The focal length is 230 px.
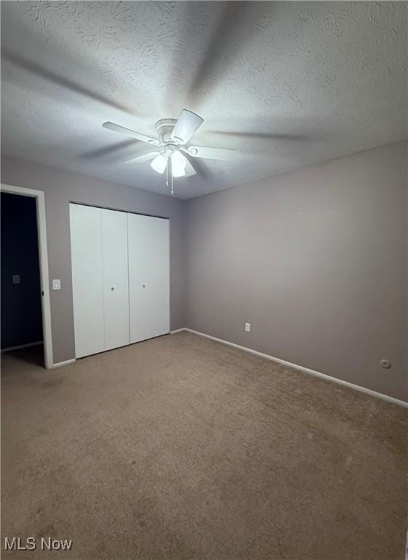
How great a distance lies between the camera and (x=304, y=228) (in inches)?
107

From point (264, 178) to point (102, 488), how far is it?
335cm

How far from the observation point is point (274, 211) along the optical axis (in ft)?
9.74

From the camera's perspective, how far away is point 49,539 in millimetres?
1107

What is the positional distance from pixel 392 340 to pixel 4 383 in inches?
155

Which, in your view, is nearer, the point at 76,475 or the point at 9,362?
the point at 76,475

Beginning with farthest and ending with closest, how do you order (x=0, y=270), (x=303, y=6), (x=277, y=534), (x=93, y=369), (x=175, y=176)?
1. (x=0, y=270)
2. (x=93, y=369)
3. (x=175, y=176)
4. (x=277, y=534)
5. (x=303, y=6)

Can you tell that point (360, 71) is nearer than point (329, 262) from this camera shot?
Yes

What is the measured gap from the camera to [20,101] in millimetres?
1541

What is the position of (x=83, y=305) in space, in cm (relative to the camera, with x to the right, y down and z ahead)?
(-159, 33, 304)

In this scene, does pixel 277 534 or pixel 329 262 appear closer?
pixel 277 534

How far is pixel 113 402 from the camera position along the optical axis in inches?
84.5

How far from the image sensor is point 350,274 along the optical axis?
240cm

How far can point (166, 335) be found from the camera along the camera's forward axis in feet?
13.2

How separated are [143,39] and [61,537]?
245 centimetres

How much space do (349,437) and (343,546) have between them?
0.81 meters

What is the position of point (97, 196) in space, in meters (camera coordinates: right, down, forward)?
(-1.40, -1.10, 3.04)

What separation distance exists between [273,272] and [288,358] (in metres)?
1.11

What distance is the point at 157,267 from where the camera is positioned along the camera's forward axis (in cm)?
382

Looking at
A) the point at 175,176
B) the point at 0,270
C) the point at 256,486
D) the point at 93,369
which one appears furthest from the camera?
the point at 0,270

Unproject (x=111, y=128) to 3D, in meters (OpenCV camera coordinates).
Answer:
(-0.57, -0.93, 1.42)

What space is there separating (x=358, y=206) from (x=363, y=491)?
230cm

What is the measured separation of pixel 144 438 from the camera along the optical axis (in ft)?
5.67
